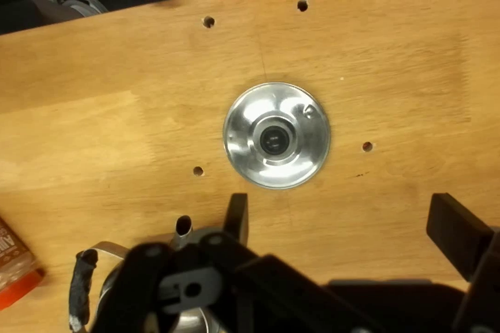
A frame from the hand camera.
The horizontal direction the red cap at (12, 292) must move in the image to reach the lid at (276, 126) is right.
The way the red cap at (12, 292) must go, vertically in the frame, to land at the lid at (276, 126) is up.
